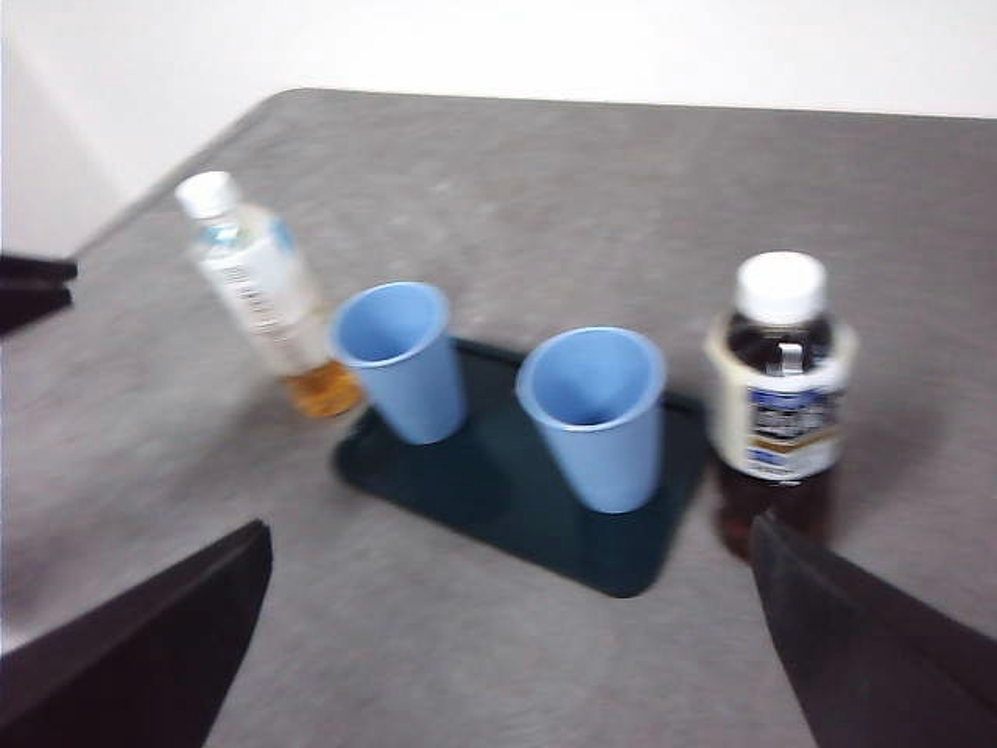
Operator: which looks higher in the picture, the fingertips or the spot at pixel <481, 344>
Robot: The spot at pixel <481, 344>
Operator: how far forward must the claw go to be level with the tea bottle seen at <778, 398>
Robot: ~18.4 cm
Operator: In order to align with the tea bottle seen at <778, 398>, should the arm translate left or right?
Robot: Right
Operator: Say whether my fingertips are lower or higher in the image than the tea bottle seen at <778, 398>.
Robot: Lower
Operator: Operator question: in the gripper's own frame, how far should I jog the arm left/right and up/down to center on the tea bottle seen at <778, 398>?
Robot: 11.9 cm right / 5.2 cm down
